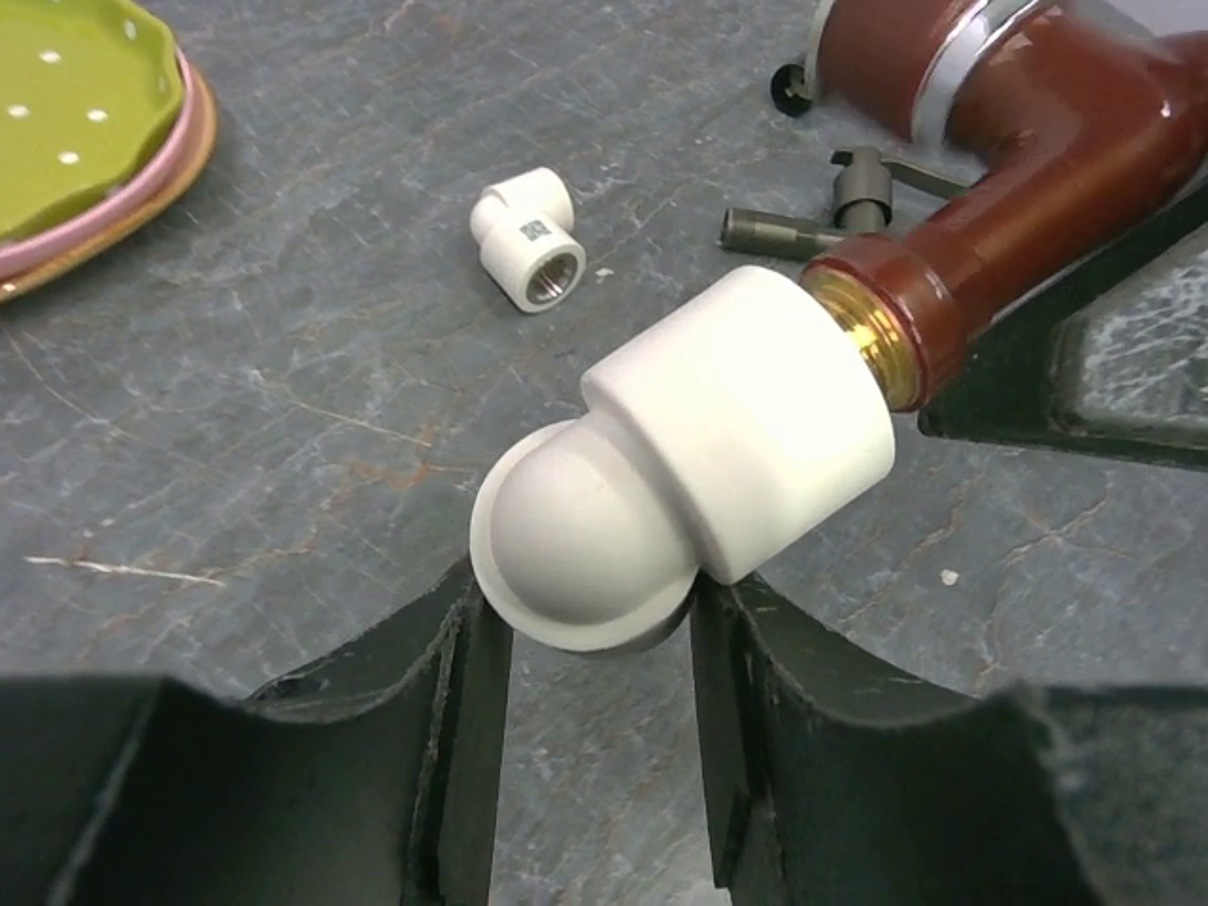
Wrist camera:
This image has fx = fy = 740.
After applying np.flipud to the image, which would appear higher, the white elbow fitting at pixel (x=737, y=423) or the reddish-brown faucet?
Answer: the white elbow fitting
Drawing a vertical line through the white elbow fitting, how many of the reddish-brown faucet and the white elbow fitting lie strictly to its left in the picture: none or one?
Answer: none
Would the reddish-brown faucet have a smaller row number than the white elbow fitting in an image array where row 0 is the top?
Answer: yes
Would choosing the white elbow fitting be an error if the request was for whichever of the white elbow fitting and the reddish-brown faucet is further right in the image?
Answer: yes
